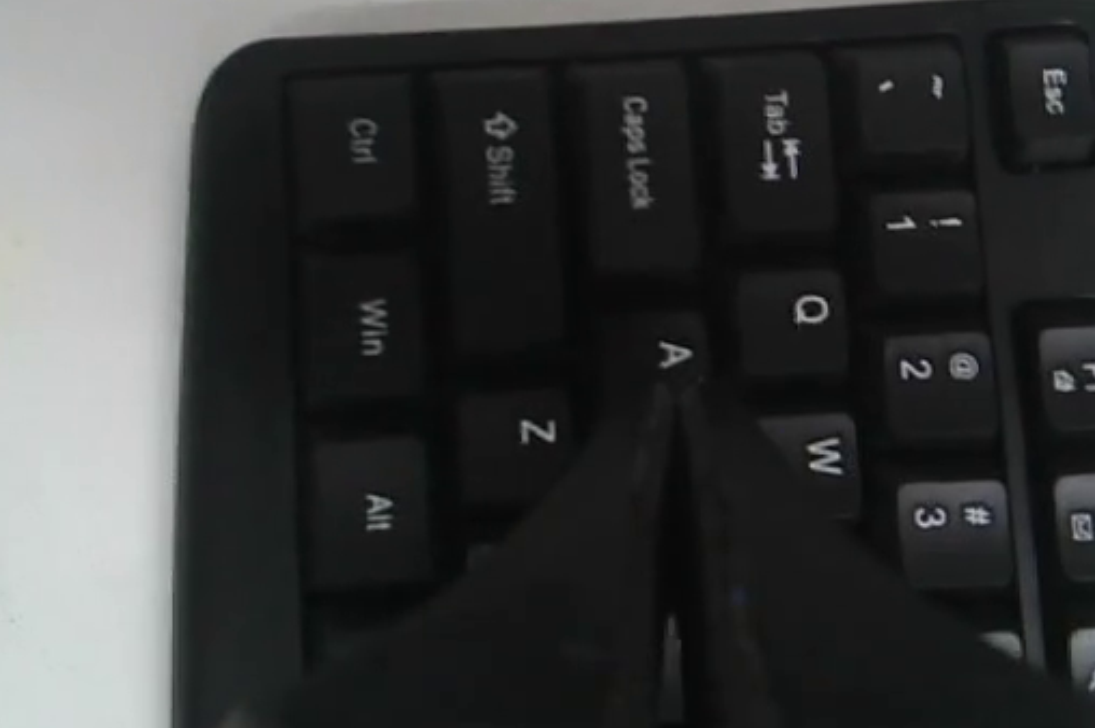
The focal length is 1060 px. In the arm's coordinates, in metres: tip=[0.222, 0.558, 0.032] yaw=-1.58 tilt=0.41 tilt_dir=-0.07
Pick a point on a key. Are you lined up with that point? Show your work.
Key: at (669, 354)
Where the gripper would land: (659, 455)
Gap right in the picture ~ 0.000 m
Gap up in the picture ~ 0.016 m
Picture right, in the arm's axes = (cos(yaw), sin(yaw)) = (cos(-1.58), sin(-1.58)) = (-0.009, -1.000)
Picture up, in the arm's axes = (-sin(yaw), cos(yaw)) = (1.000, -0.009)
Move = gap right * picture right + gap up * picture up = 0.000 * (-0.009, -1.000) + 0.016 * (1.000, -0.009) = (0.016, 0.000) m
Goal = tip + move = (0.222, 0.558) + (0.016, 0.000) = (0.238, 0.558) m
Length of the move = sqrt(0.016**2 + 0.000**2) = 0.016 m
Lined up (within 0.02 m)? 0.016 < 0.02, so yes
